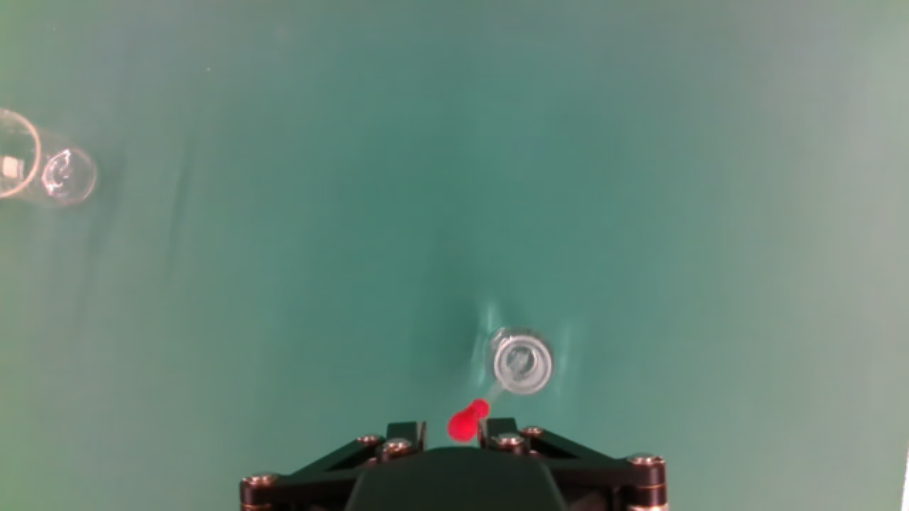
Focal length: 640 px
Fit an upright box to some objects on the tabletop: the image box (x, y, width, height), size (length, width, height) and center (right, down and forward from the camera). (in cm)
small glass vial: [489, 328, 65, 67]; [3.8, 3.8, 7.9]; [4.4, 7.0, 44.0] cm

